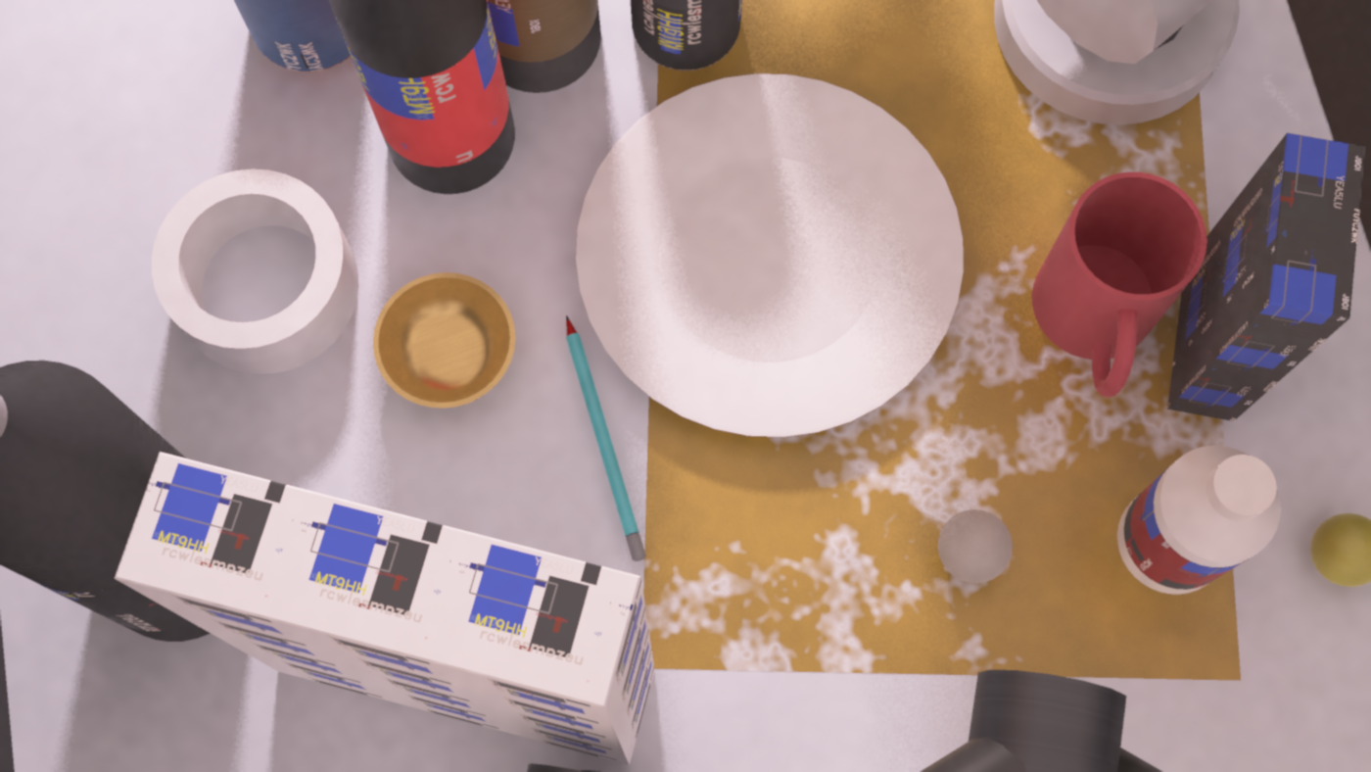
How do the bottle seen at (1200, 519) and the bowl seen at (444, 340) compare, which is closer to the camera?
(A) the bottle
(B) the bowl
A

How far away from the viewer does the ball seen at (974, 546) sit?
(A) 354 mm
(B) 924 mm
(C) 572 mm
B

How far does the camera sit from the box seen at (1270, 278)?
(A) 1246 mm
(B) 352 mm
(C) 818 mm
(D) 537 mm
C

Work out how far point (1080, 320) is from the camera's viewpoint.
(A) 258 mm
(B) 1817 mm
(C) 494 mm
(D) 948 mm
D

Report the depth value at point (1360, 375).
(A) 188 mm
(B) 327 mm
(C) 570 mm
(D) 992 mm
D

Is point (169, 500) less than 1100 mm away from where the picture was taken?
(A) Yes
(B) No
A

